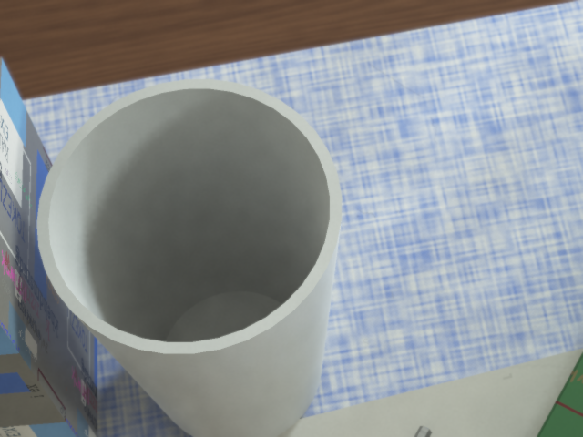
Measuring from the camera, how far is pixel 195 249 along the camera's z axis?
450mm

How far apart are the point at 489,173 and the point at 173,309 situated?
0.117 metres

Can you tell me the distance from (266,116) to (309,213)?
0.111 ft

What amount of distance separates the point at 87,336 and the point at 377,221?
0.104 metres

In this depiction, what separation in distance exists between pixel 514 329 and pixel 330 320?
0.059 metres

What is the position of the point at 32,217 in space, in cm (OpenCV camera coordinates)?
(-7.0, 0.0, 39.7)

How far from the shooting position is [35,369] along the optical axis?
0.386 m

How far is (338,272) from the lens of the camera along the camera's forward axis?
48.2 centimetres

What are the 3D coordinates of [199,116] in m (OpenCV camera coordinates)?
(-0.025, -0.027, 0.395)

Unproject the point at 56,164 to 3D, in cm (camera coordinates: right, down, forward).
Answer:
(-6.0, -1.4, 37.8)

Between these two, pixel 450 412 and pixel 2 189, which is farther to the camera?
pixel 450 412

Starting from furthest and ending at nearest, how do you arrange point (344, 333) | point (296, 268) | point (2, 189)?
point (344, 333), point (296, 268), point (2, 189)

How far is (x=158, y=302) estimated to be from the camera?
1.497 ft

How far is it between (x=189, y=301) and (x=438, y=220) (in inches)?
3.45

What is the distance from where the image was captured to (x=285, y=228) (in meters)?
0.429

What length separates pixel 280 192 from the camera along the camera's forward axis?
41.3 cm

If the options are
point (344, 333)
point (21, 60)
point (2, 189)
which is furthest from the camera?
point (21, 60)

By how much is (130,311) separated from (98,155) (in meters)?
0.065

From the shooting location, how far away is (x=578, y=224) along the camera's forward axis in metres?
0.483

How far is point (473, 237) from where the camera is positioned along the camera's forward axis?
1.588ft

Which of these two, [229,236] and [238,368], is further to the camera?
[229,236]

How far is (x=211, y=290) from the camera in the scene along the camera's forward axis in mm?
473

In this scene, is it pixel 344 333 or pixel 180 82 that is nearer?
pixel 180 82
